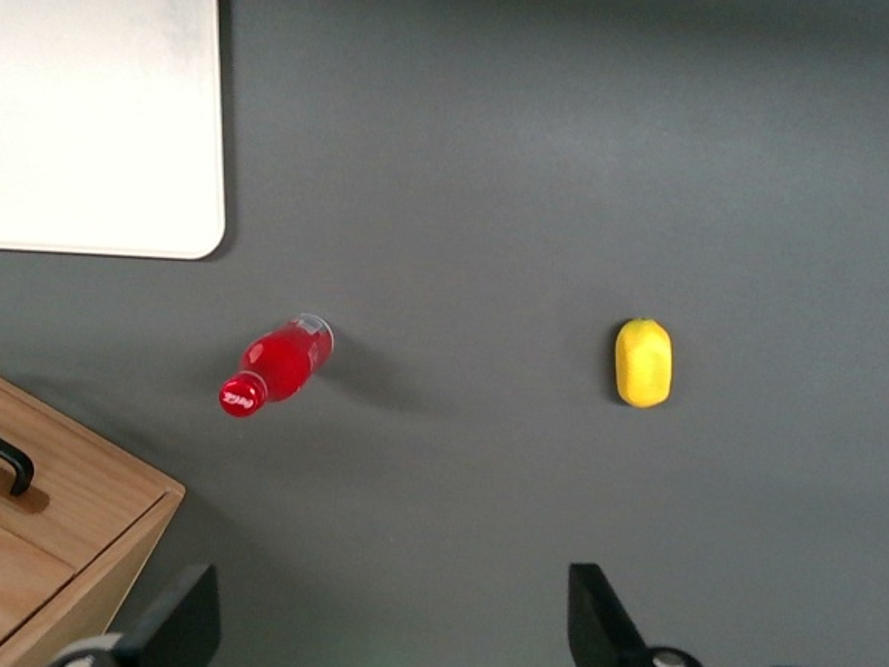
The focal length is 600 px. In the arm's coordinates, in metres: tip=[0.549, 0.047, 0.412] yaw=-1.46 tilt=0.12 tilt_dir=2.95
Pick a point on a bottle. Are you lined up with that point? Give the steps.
Bottle: at (278, 363)
Where the gripper would land: (431, 318)
Offset right in the picture ≈ -0.111 m
Offset up in the picture ≈ -0.011 m
Picture right, in the arm's axes = (cos(yaw), sin(yaw)) = (cos(-1.46), sin(-1.46)) = (0.111, -0.994)
Picture up, in the arm's axes = (-sin(yaw), cos(yaw)) = (0.994, 0.111)
Move = offset right × picture right + offset up × picture up = -0.111 × (0.111, -0.994) + (-0.011) × (0.994, 0.111) = (-0.023, 0.109) m
Goal = tip + move = (0.549, 0.047) + (-0.023, 0.109) = (0.526, 0.156) m
Length of the move = √((-0.023)² + 0.109²) = 0.111 m
Lined up (within 0.02 m)? 0.111 ≥ 0.02, so no
